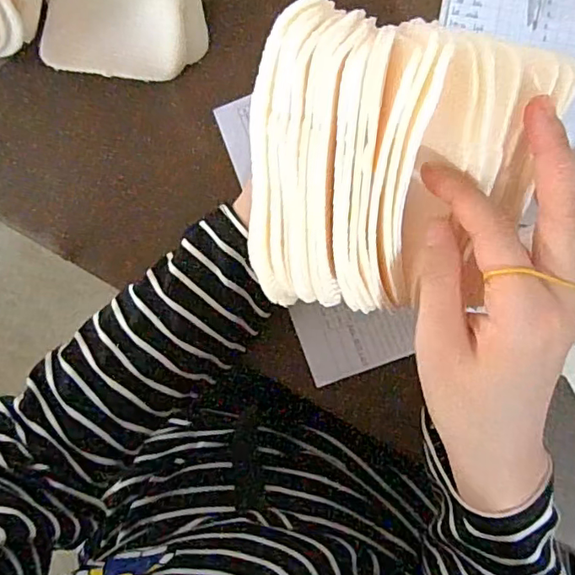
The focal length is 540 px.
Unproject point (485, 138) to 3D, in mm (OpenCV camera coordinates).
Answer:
(86, -66, 227)

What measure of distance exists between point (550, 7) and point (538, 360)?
0.252 meters

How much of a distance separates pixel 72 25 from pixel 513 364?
1.110ft

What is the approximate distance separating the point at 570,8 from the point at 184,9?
0.258 metres

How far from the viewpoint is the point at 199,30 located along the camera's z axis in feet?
1.149

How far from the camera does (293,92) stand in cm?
22.5

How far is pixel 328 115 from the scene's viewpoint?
0.225 meters

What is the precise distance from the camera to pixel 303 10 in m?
0.214

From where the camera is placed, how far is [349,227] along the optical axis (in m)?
0.253

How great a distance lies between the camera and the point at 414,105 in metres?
0.214

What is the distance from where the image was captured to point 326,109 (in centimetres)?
22.5

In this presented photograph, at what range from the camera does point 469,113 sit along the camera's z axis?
222 mm

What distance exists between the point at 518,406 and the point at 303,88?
16.8cm

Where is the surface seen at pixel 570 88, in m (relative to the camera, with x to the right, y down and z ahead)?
(0.121, -0.086, 0.220)

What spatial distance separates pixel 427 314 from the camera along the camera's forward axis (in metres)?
0.247

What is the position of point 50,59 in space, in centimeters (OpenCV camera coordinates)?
(-16.1, -15.7, 35.2)

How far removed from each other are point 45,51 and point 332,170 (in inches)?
9.59
